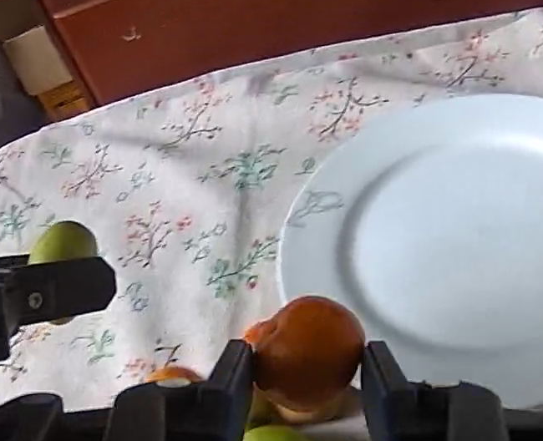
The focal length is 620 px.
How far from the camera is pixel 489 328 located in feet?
0.855

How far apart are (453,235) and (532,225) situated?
1.62 inches

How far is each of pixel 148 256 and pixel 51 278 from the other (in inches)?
7.97

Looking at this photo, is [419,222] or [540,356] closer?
[540,356]

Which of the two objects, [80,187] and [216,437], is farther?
[80,187]

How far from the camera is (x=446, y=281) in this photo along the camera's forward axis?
0.941 feet

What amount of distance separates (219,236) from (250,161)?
0.064m

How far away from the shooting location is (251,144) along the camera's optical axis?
422 mm

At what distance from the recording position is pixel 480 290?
10.87 inches

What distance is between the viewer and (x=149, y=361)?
1.039 feet

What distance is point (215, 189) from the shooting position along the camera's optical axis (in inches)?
15.46

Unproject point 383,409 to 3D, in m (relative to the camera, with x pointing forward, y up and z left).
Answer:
(0.101, -0.032, -0.019)

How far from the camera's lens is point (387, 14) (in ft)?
1.392

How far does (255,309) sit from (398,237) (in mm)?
83

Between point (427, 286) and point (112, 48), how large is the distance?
31.5 centimetres

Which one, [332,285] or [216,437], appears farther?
[332,285]

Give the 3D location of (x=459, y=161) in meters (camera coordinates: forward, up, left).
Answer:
(0.336, 0.033, -0.105)

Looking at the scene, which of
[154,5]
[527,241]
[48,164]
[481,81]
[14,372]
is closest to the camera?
[527,241]

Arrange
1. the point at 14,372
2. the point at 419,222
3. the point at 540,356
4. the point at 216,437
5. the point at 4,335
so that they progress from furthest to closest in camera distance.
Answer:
the point at 14,372
the point at 419,222
the point at 540,356
the point at 4,335
the point at 216,437

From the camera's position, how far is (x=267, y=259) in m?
0.343

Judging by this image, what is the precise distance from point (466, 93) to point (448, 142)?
0.046 m

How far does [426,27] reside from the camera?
0.428m

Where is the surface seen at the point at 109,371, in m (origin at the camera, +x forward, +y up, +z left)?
(0.322, -0.081, 0.088)
